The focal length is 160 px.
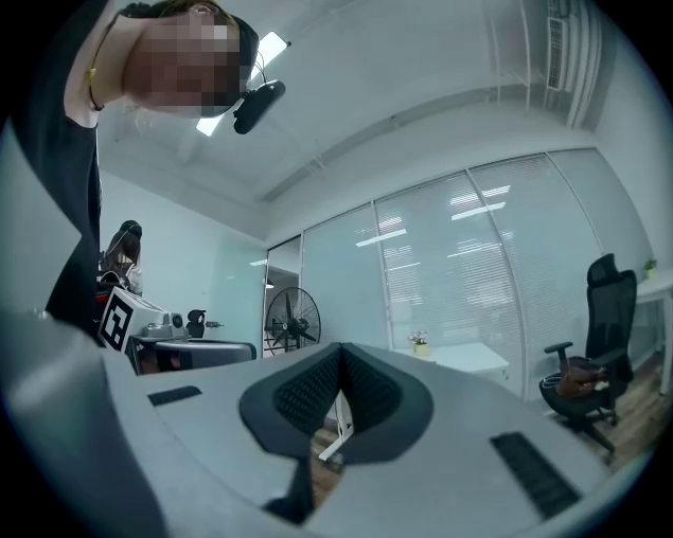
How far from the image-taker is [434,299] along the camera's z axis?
3.890ft

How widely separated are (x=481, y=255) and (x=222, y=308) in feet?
9.72

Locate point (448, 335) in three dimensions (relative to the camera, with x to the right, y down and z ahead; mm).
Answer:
(879, 524, 1048)

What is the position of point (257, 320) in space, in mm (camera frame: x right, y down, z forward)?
(-1228, 794, 2275)

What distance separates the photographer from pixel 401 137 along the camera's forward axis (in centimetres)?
172.0

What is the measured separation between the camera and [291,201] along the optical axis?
268.2cm

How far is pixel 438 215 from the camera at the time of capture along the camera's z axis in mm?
1307

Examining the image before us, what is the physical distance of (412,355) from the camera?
97.9 centimetres

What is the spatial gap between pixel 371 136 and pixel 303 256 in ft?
6.85

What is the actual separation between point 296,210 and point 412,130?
2.12 m

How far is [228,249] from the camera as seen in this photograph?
7.235ft

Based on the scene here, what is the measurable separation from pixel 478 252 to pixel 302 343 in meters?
1.84

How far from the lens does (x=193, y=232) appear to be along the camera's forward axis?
1807 mm

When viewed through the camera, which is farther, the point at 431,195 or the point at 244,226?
the point at 244,226

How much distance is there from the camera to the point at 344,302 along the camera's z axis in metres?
1.64

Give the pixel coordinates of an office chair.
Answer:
(591, 347)

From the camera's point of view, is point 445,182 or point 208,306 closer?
point 445,182

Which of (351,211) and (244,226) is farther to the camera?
(244,226)
